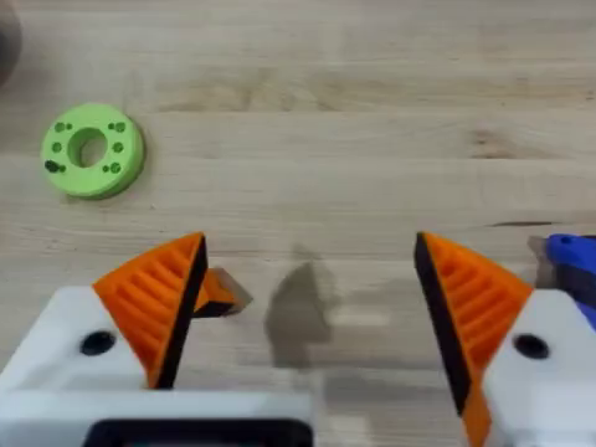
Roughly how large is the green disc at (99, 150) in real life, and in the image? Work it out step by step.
True size ≈ 9.1 cm
Edges: (41, 150), (143, 150)
Size in pixels = 143 - 41 = 102 px
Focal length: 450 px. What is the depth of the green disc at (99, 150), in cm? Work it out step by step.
Distance = focal length · true size / size in pixels = 450 · 9.1 / 102 = 40.1 cm
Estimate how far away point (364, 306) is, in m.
0.382
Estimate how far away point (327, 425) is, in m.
0.366
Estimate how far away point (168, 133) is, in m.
0.426
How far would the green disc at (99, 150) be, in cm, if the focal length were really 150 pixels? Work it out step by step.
Distance = focal length · true size / size in pixels = 150 · 9.1 / 102 = 13.4 cm
